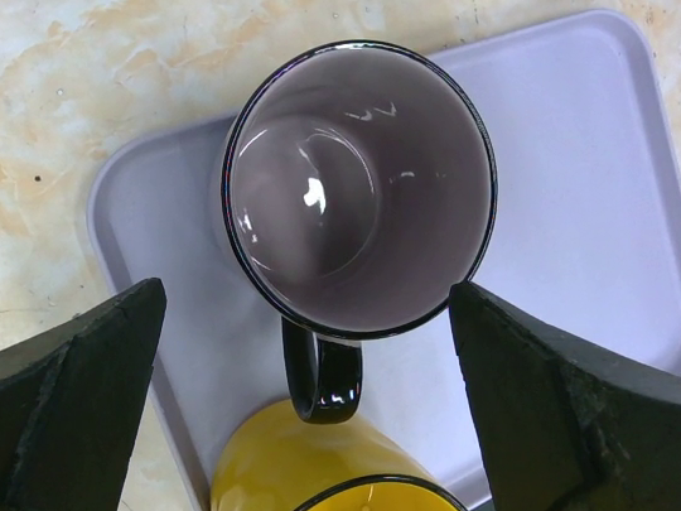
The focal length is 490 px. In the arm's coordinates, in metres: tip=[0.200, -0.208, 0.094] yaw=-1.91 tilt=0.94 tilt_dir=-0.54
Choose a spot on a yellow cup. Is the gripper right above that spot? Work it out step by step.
Yellow cup: at (290, 475)
Spot straight below the gripper: (267, 281)
Offset right in the picture ≈ -0.001 m
Offset up in the picture ≈ -0.061 m
Picture right, in the arm's axes = (cos(yaw), sin(yaw)) = (cos(-1.91), sin(-1.91)) = (-0.333, -0.943)
Picture up, in the arm's axes = (-sin(yaw), cos(yaw)) = (0.943, -0.333)
Move = offset right × picture right + offset up × picture up = -0.001 × (-0.333, -0.943) + (-0.061) × (0.943, -0.333) = (-0.057, 0.021) m
Goal = tip + move = (0.200, -0.208) + (-0.057, 0.021) = (0.143, -0.187) m
Distance to move = √((-0.057)² + 0.021²) = 0.061 m
Lined up (within 0.02 m)? 0.061 ≥ 0.02, so no
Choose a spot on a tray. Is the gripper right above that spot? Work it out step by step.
Tray: at (593, 249)
Spot straight below the gripper: (267, 281)
Offset right in the picture ≈ 0.189 m
Offset up in the picture ≈ 0.014 m
Picture right, in the arm's axes = (cos(yaw), sin(yaw)) = (cos(-1.91), sin(-1.91)) = (-0.333, -0.943)
Picture up, in the arm's axes = (-sin(yaw), cos(yaw)) = (0.943, -0.333)
Move = offset right × picture right + offset up × picture up = 0.189 × (-0.333, -0.943) + 0.014 × (0.943, -0.333) = (-0.050, -0.183) m
Goal = tip + move = (0.200, -0.208) + (-0.050, -0.183) = (0.150, -0.391) m
Distance to move = √((-0.050)² + (-0.183)²) = 0.190 m
Lined up (within 0.02 m)? 0.190 ≥ 0.02, so no
